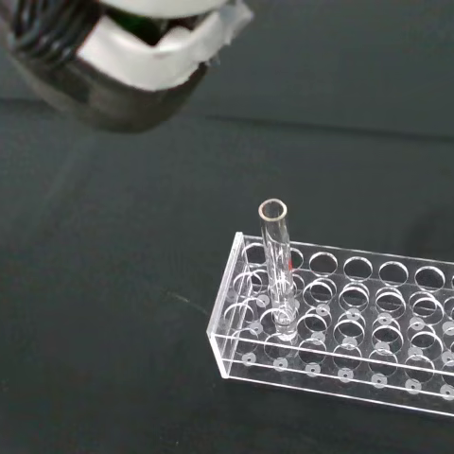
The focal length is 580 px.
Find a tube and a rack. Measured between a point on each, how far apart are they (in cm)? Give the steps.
Tube: at (279, 265), depth ≈ 35.5 cm
Rack: at (404, 340), depth ≈ 39.5 cm
Offset across the image ≈ 10.1 cm
Depth offset = 39.5 − 35.5 = 4.0 cm
Total distance = √(offset across the image² + depth offset²) = √(10.1² + 4.0²) = 10.9 cm
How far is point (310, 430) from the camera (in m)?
0.395
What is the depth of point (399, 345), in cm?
39.5
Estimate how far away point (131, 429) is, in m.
0.402
